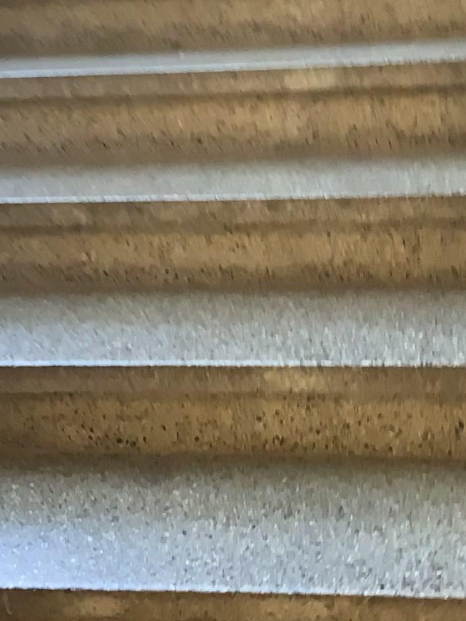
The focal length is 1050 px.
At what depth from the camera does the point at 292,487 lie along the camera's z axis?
57.1 inches

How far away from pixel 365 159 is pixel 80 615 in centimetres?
93

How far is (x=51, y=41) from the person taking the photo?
2.32m

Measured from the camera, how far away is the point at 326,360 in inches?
58.9

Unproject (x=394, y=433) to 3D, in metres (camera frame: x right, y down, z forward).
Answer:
(0.24, 0.18, 1.51)

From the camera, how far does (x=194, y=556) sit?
133cm

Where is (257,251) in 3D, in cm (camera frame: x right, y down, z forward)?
(4, -10, 176)

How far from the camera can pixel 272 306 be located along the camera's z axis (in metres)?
1.65

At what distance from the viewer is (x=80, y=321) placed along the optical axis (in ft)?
5.49

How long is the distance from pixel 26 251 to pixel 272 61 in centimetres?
63

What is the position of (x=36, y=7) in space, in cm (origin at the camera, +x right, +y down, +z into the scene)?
(-42, -66, 233)

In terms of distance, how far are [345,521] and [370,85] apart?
36.0 inches

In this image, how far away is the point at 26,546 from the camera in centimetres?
140

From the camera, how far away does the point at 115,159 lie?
200cm

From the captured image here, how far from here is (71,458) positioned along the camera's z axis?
1.62 meters
